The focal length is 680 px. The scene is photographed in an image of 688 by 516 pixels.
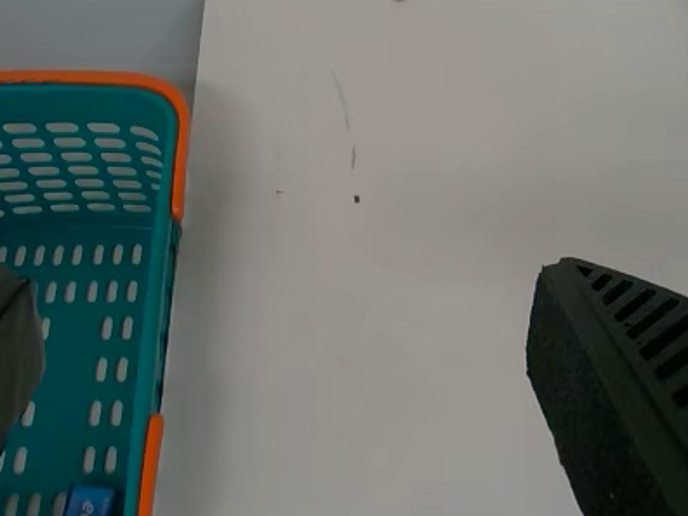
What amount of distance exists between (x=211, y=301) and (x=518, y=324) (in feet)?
0.69

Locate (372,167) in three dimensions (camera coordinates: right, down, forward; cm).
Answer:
(2.2, -6.9, 51.2)

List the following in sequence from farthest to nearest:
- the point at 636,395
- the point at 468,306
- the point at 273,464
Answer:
the point at 468,306 → the point at 273,464 → the point at 636,395

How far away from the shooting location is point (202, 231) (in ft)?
1.60

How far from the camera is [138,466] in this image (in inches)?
13.95

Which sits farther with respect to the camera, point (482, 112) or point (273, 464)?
point (482, 112)

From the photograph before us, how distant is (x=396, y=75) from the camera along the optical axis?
0.55 meters

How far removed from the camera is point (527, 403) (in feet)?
1.44

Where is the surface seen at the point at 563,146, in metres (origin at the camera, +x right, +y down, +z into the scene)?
(0.169, -0.086, 0.521)

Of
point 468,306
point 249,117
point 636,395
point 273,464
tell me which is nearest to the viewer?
point 636,395

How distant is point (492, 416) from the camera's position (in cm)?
43.7

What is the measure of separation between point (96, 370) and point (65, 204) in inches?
6.12

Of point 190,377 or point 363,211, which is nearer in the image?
point 190,377

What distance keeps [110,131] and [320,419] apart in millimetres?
281

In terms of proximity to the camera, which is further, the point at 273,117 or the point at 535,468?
the point at 273,117

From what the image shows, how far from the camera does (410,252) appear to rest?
1.586 feet

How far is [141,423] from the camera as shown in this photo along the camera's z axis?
0.37m

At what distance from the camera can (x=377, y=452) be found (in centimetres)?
42.7

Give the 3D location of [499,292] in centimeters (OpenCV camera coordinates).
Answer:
(10.7, 2.4, 47.2)

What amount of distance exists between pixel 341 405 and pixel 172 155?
0.20m

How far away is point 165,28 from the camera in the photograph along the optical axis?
0.64m

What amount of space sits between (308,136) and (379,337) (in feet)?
0.56

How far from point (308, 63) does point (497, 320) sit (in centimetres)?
25.9
